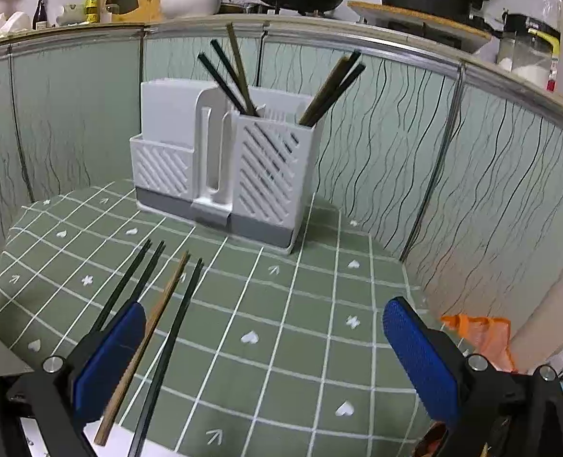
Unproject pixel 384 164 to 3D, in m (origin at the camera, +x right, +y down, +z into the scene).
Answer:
(0.227, -0.139, 0.607)

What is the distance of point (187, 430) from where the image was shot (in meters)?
0.179

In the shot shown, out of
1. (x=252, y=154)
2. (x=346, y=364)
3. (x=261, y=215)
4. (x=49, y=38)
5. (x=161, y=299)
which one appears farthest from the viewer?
(x=49, y=38)

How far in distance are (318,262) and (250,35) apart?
56.8cm

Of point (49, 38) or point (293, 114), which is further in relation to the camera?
point (49, 38)

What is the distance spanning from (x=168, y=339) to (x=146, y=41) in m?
0.908

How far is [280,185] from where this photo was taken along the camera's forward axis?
12.74 inches

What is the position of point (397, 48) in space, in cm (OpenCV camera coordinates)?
(24.0, -35.7, 47.7)

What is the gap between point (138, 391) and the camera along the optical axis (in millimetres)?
195

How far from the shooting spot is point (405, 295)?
13.23 inches

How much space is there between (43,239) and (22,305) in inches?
4.68

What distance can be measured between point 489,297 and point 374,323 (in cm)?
52.5

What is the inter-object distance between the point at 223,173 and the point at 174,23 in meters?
0.656

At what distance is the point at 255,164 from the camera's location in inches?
12.48

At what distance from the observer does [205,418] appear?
0.628ft

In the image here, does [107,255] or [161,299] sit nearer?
[161,299]

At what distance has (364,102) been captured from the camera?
56.6 cm

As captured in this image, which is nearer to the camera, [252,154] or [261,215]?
[252,154]

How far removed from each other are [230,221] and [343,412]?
10.08 inches

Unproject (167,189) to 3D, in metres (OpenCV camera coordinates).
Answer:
(-0.151, -0.052, 0.370)

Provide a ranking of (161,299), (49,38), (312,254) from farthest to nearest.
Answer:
(49,38)
(312,254)
(161,299)

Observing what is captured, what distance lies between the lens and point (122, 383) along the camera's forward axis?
0.637 ft

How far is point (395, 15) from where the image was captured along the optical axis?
1.934 feet
